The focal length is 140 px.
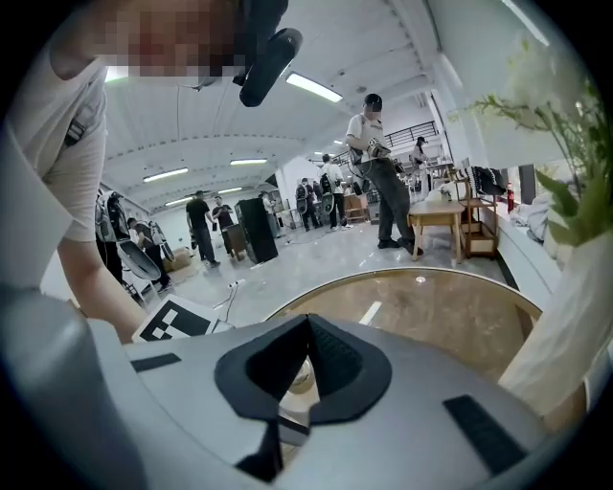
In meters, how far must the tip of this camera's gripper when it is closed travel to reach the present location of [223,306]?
1.60

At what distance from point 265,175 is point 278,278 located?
5039mm

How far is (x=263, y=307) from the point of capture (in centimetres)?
116.7

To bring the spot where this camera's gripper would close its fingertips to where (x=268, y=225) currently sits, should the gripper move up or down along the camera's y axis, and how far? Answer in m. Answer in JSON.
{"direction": "up", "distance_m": 0.360}

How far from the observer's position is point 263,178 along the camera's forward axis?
5.42m

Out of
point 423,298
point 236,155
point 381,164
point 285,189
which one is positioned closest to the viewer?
point 423,298

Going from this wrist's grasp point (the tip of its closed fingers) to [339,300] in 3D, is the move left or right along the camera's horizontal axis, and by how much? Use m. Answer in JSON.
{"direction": "right", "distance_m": 0.093}

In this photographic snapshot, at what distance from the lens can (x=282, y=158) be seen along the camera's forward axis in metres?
4.73

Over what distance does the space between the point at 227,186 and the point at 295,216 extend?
3.05m

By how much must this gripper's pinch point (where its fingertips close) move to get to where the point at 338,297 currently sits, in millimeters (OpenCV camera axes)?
(91, 99, 284)

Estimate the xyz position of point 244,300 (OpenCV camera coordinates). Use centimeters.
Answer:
(-65.1, 58.4, 133.6)

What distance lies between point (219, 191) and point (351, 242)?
5.50 meters

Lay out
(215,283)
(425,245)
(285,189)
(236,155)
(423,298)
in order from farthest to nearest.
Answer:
(285,189), (236,155), (215,283), (425,245), (423,298)

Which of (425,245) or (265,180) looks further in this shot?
(265,180)

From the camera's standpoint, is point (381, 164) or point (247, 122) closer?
point (381, 164)

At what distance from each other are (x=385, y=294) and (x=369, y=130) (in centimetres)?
154.2

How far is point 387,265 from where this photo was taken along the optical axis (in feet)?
4.20

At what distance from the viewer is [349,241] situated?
2312mm

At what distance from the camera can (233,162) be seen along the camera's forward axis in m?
3.60

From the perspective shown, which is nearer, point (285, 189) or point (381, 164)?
point (381, 164)

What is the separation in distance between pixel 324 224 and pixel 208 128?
3.92 meters

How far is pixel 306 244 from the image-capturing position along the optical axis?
2.81 metres

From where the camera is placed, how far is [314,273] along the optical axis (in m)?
1.56

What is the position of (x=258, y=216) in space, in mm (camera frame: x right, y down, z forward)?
(-827, -437, 2254)

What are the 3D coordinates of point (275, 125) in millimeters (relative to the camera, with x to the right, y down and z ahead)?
(-824, -2896, 2917)

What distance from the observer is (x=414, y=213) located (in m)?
1.04

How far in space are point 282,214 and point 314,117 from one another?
3.49m
